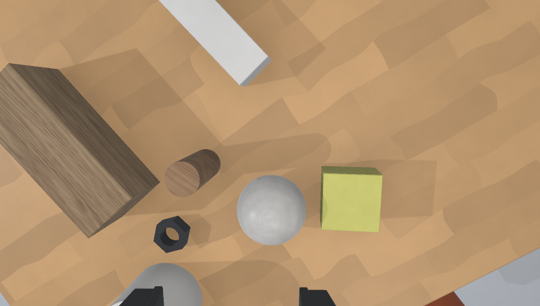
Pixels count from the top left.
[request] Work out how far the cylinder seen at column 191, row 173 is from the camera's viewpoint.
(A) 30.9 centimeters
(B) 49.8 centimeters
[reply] A
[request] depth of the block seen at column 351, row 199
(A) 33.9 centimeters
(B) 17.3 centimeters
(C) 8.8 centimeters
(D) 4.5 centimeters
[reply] A
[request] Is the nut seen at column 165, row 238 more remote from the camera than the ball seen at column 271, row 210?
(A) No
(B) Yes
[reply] B
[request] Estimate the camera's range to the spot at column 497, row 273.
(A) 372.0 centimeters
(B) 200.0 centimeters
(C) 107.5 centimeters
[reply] C
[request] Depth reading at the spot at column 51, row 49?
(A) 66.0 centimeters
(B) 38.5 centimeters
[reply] B
